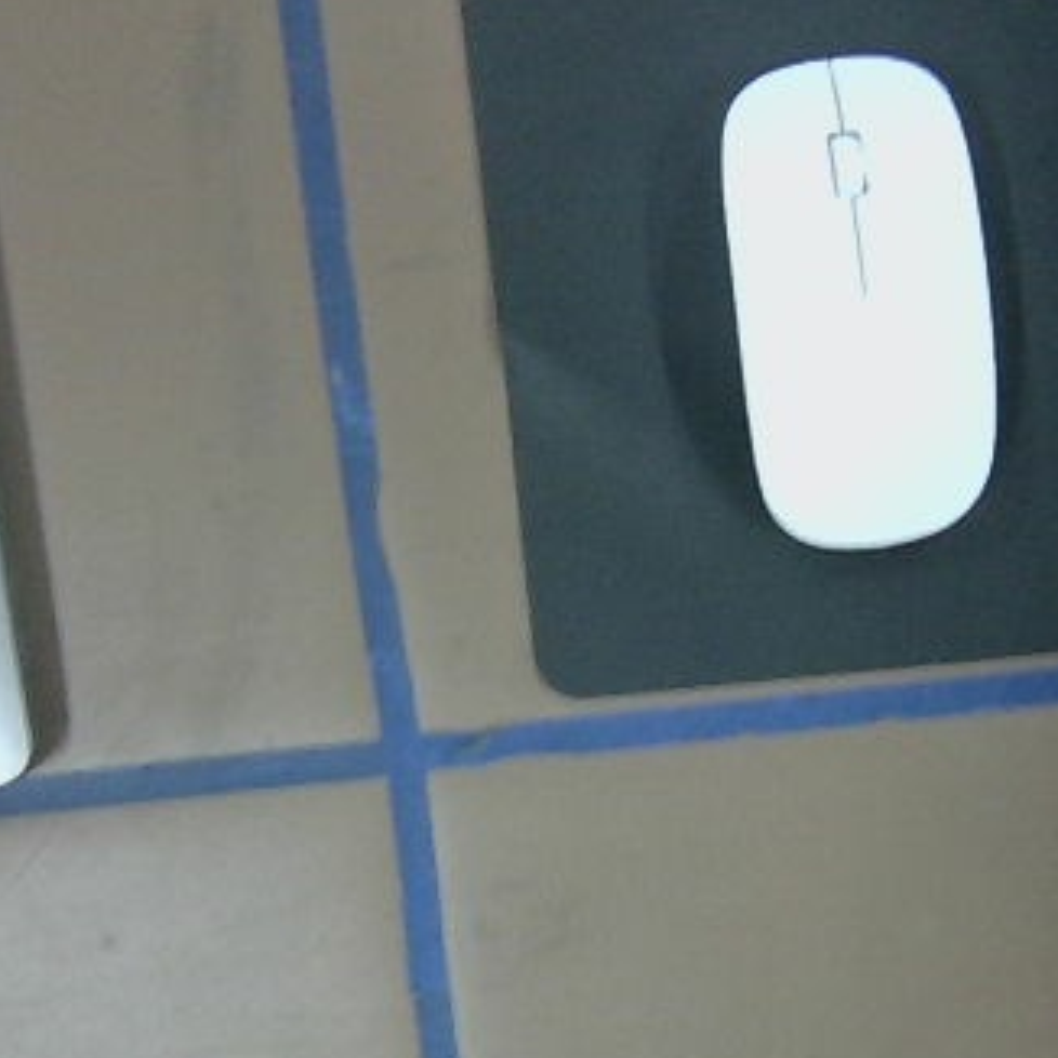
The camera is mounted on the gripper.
(1) Determine the physical width of the white mouse.
A. 0.028m
B. 0.057m
C. 0.014m
D. 0.007m
Solution: B
(2) Estimate the camera's range to the white mouse.
A. 0.689m
B. 0.339m
C. 1.401m
D. 0.167m
Solution: B
(3) Okay, and how long is the white mouse?
A. 0.110m
B. 0.074m
Solution: A
